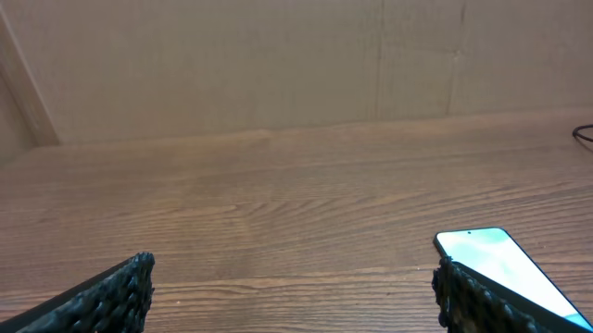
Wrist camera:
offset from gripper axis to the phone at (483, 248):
18.6 cm to the right, then 13.1 cm down
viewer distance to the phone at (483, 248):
29.7 cm
